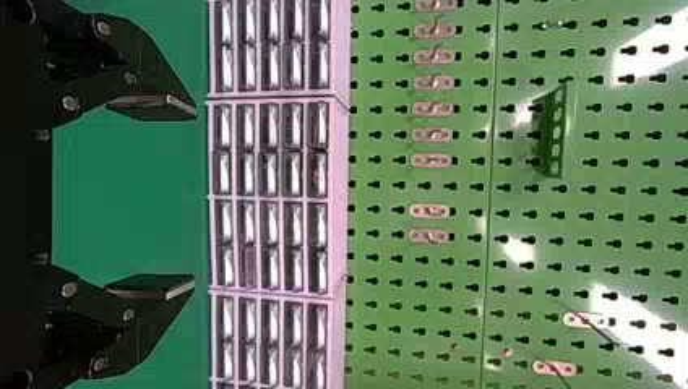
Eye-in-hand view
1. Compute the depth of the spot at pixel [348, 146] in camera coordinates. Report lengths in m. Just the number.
0.699
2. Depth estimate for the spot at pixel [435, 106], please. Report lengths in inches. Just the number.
26.9
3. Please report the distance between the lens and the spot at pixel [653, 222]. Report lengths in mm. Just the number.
632
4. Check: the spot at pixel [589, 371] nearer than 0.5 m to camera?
No.
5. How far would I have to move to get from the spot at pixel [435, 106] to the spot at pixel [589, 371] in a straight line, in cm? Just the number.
59.6
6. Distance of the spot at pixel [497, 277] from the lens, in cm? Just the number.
68.7
